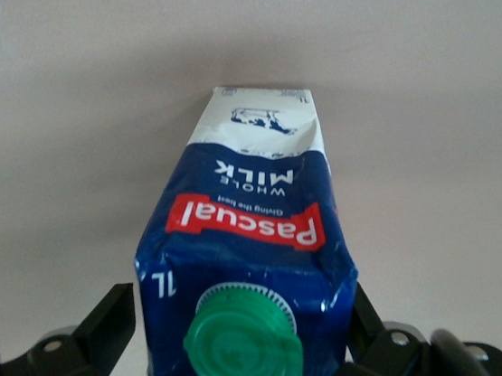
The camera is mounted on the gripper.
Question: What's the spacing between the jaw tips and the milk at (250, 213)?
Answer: About 5.3 cm.

